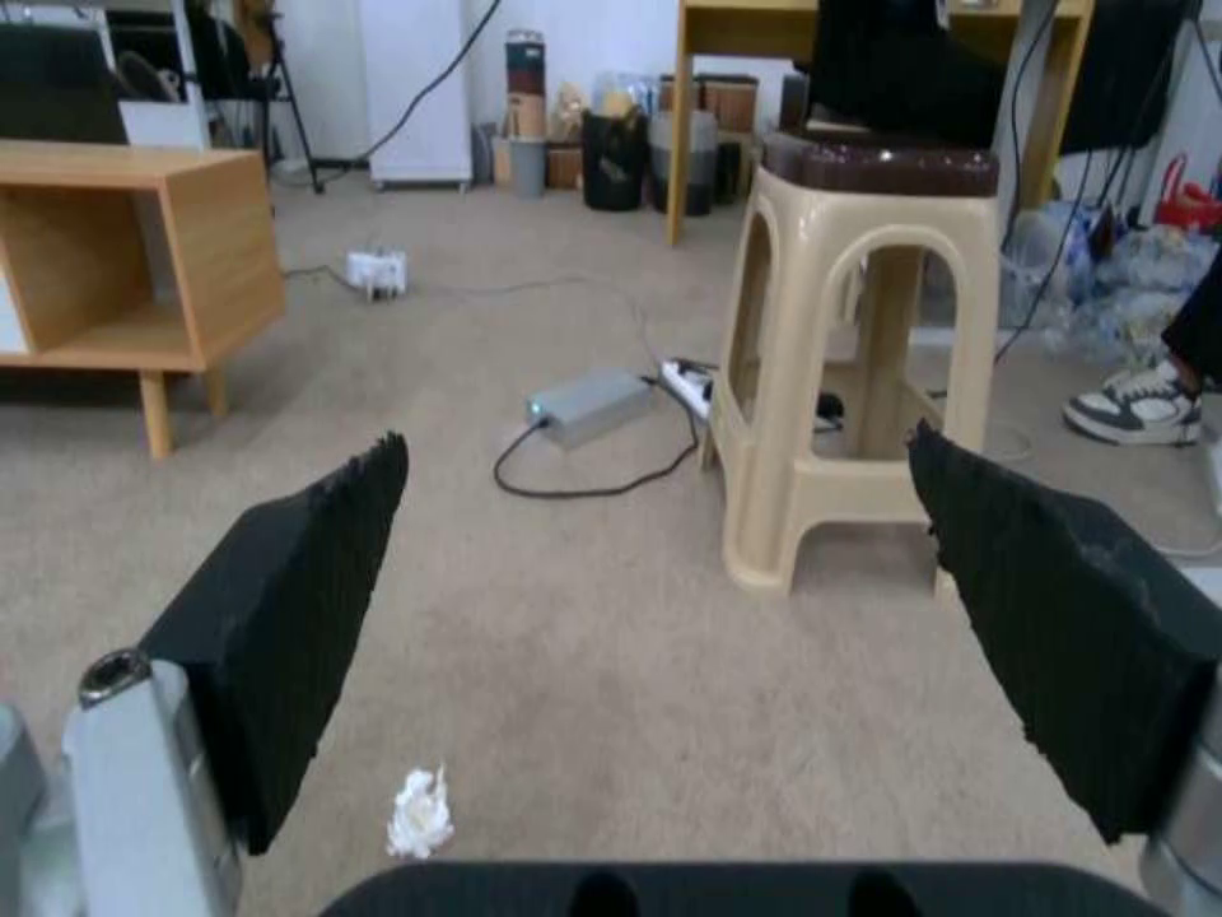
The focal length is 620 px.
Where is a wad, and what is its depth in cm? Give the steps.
Pixel: (421, 813)
Endpoints: (392, 811), (451, 811)
Size in pixels = 451 - 392 = 59 px
True size ≈ 5.4 cm
Depth = focal length × true size / size in pixels = 620 × 5.4 / 59 = 56.7 cm
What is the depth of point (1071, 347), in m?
1.734
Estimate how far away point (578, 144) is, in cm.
354.0
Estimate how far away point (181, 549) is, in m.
0.938
